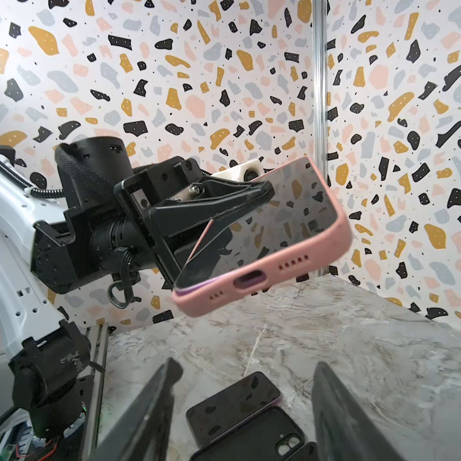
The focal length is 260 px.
Question: how far to the pink phone case at [264, 276] from gripper tips in each direction
Answer: 0.3 inches right / 1.3 inches up / 0.5 inches forward

